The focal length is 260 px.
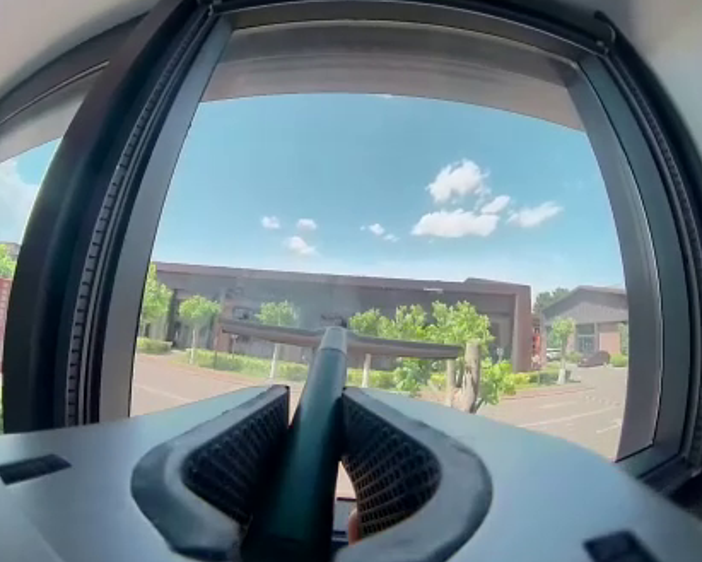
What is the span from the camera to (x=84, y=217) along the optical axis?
0.193 m

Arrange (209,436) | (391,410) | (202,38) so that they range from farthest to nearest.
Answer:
(202,38) → (391,410) → (209,436)

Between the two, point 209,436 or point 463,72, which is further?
point 463,72

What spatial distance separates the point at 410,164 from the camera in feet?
1.131

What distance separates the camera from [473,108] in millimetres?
366

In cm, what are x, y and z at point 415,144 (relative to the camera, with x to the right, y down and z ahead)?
(10.0, -19.8, 35.0)

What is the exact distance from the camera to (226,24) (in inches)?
12.98

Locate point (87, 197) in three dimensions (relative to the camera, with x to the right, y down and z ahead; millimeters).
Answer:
(-294, -90, 195)

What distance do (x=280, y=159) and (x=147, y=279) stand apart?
9.70 inches

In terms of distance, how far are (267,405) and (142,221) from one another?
306mm

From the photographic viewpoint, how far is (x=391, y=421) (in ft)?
0.261

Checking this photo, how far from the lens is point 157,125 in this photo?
0.825ft

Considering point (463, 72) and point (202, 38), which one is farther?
point (463, 72)

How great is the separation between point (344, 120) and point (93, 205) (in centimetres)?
35.8

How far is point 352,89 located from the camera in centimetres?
36.2

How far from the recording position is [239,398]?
8.6 cm

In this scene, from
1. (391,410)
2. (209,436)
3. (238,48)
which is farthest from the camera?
(238,48)

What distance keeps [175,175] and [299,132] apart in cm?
19.7

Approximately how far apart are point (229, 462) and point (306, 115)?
42.4 cm

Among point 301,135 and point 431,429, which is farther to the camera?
point 301,135

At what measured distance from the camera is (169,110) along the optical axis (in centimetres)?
26.4

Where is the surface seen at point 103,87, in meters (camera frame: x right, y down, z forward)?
(-0.334, -0.264, 0.201)

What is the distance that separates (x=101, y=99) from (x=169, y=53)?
0.130m
